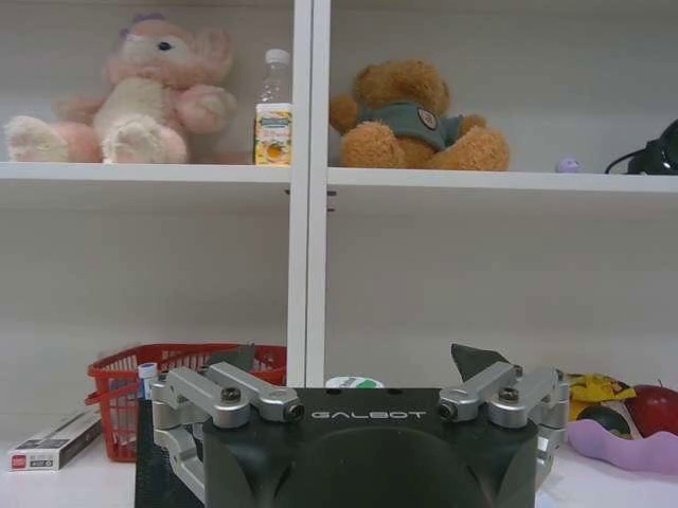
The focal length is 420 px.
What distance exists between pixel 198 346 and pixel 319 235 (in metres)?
0.336

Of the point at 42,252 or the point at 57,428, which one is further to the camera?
the point at 42,252

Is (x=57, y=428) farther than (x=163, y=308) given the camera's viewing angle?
No

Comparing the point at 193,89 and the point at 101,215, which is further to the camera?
the point at 101,215

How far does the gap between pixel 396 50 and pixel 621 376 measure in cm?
65.4

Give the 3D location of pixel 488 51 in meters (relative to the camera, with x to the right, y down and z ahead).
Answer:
(0.258, -0.345, 0.686)

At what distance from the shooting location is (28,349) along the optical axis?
0.663m

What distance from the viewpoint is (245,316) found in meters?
0.665

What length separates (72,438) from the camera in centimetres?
51.4

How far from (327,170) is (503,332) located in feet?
1.401

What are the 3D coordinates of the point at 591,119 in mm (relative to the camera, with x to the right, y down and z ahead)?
(430, -232, 686)

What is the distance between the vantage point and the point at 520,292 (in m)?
0.677

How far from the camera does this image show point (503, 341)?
67.5cm

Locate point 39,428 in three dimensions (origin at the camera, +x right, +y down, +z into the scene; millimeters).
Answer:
(-430, 250, 603)

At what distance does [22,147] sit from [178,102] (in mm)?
191

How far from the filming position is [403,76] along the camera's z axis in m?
0.569

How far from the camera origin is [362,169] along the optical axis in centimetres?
43.8

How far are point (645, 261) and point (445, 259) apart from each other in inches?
13.13

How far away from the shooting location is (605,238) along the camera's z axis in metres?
0.679

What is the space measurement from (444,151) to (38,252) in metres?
0.645

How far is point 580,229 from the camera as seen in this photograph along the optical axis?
0.679 metres
